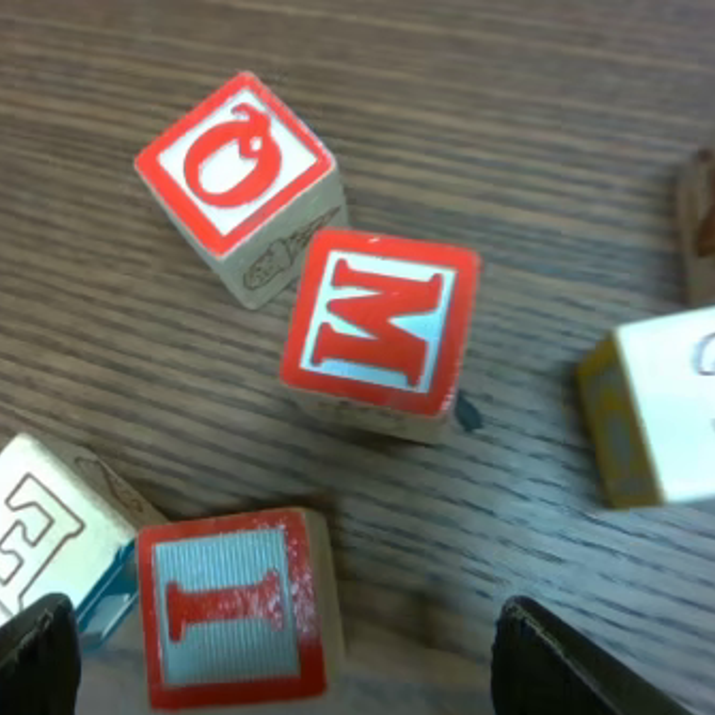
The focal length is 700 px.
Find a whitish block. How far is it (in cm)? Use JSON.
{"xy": [35, 536], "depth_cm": 12.1}
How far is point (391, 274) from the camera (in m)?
0.121
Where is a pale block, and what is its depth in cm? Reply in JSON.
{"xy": [237, 171], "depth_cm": 13.2}
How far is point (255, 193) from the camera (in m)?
0.130
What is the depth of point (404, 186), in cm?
15.8
